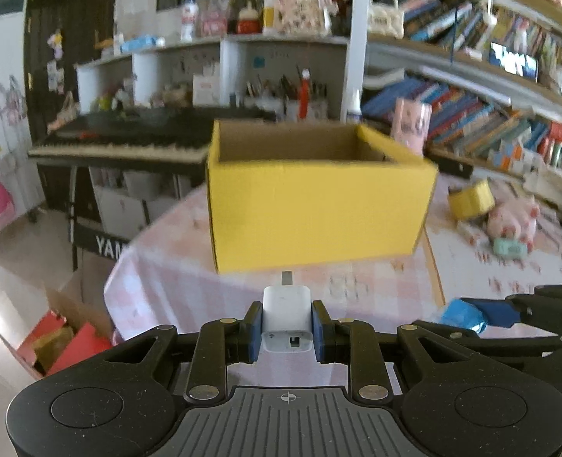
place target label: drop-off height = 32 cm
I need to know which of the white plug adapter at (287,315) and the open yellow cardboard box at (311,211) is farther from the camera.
The open yellow cardboard box.

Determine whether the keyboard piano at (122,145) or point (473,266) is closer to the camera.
Point (473,266).

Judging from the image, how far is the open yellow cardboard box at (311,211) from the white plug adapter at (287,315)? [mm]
Around 156 mm.

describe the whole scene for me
A black gripper holds a small white object over a table with a pale patterned cloth, with an open yellow box just beyond it. Behind the table are a keyboard piano on the left and shelves with books and assorted items. Small items, including a pink pig figure, sit on the table to the right.

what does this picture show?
A black gripper holding a small white object in front of an open yellow box on a cloth-covered table in a cluttered room.

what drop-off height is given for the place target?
32 cm

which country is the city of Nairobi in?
Kenya

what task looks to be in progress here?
moving a small white object, maybe into the yellow box

